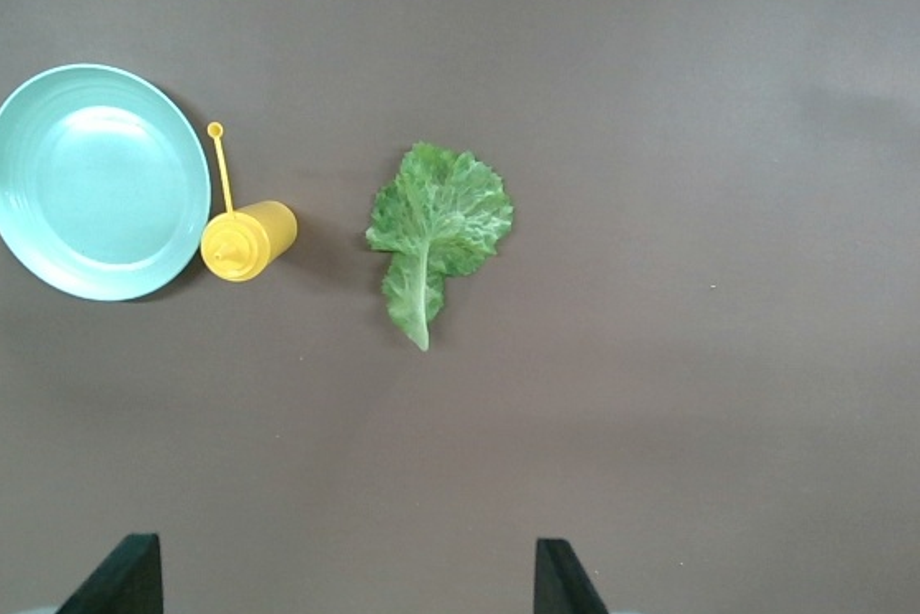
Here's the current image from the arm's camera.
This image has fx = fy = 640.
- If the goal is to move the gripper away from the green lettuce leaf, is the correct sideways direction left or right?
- Left.
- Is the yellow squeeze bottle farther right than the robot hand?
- No.
